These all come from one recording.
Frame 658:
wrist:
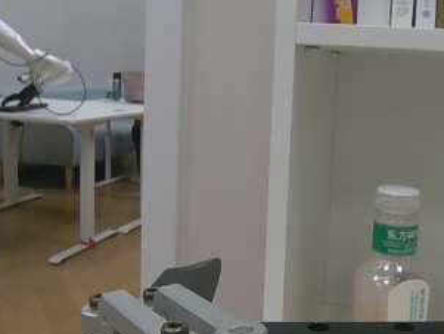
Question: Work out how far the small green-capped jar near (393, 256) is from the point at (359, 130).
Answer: 24 cm

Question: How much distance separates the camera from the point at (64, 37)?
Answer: 512 cm

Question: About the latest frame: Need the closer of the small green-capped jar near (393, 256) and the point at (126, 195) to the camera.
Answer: The small green-capped jar near (393, 256)

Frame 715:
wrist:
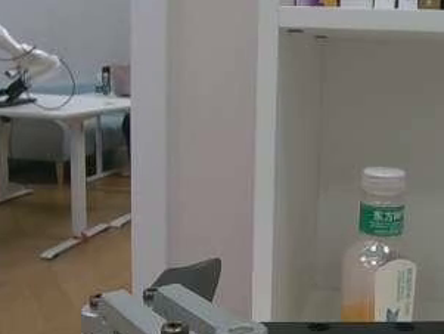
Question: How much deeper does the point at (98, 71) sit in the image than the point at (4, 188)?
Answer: 152 cm

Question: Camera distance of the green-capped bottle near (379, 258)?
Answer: 50 cm

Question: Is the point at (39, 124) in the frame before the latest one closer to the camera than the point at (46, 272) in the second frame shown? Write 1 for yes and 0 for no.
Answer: 0

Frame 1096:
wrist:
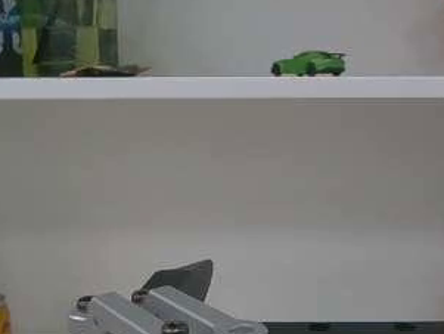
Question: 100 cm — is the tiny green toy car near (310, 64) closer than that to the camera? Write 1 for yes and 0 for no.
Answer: 1

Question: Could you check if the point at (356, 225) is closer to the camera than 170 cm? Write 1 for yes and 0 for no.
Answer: 1

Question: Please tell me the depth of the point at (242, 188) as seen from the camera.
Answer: 76 cm

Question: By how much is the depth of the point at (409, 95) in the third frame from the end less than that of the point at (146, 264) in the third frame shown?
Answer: 12 cm

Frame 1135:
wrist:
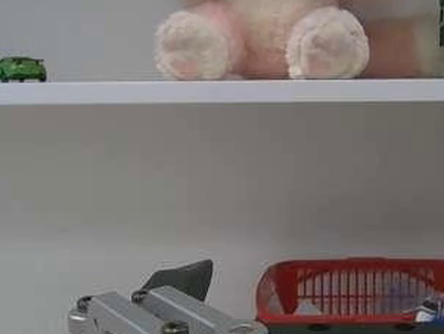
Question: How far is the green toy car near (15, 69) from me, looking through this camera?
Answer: 57 cm

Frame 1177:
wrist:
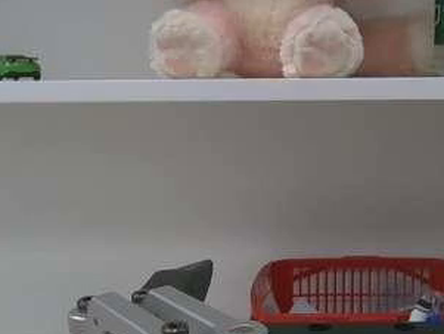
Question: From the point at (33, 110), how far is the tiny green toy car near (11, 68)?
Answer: 21 cm

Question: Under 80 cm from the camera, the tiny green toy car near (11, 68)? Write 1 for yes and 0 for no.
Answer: 1

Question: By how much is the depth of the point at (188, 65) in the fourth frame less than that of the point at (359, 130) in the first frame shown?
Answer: 18 cm

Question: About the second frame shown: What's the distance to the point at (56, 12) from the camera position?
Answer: 512 cm

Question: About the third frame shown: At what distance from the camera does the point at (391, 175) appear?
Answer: 72 cm

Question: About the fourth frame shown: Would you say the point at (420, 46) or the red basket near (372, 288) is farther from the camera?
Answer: The red basket near (372, 288)

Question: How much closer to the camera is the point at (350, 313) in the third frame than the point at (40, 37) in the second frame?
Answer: 418 cm

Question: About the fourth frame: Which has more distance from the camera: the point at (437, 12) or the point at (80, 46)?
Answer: The point at (80, 46)

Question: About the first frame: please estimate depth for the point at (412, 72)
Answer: 68 cm

